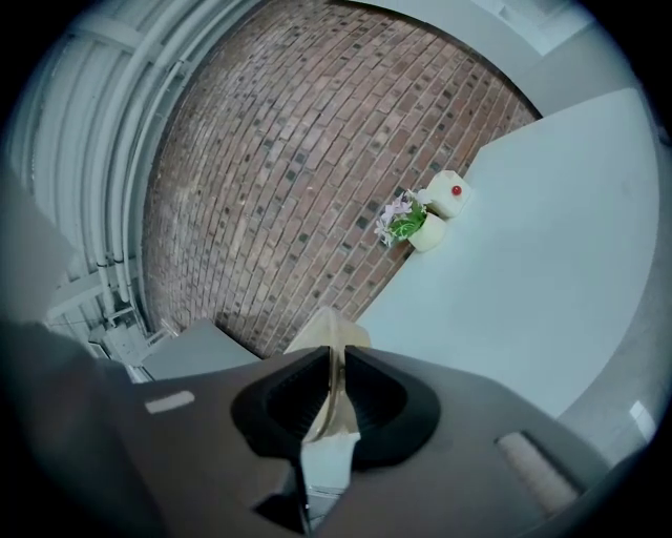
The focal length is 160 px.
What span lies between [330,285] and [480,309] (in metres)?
0.55

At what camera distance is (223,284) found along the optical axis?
2.552 feet

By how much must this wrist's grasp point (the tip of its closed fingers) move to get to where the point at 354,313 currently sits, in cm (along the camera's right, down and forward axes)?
(9.0, 15.3, 60.2)

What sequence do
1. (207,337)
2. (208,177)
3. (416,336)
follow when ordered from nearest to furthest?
(416,336) → (208,177) → (207,337)

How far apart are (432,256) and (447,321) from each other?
8.91 inches

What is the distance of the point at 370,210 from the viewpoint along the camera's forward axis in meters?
0.57

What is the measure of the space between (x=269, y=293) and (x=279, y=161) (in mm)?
599

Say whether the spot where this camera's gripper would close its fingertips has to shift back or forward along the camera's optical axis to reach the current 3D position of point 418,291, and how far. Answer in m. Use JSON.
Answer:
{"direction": "forward", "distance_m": 0.297}

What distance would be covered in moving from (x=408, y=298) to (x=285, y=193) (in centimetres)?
59.2

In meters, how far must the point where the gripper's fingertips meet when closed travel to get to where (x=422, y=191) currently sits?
0.47

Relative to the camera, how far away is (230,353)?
73.3 centimetres

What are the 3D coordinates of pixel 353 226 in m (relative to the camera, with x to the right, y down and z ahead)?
(0.065, -0.163, 0.595)

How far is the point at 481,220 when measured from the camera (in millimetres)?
288

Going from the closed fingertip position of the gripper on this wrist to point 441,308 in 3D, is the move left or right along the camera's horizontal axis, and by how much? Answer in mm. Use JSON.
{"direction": "right", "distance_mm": 227}

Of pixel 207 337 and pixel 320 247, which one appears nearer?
pixel 320 247

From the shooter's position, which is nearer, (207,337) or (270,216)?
(270,216)

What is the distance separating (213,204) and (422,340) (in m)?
0.99

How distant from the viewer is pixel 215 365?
2.059 ft

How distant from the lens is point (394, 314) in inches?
17.82

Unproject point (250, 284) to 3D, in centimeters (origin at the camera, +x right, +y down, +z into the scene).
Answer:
(-43.5, 7.8, 74.5)

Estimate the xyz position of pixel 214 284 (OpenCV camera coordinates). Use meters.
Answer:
(-0.706, 0.090, 0.789)

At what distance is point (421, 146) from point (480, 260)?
1.605 feet

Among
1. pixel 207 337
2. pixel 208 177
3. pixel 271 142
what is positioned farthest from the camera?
pixel 207 337

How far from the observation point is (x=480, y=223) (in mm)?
288

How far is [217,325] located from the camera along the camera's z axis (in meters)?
0.90

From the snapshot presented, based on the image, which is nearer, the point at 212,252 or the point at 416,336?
the point at 416,336

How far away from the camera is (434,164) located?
0.48m
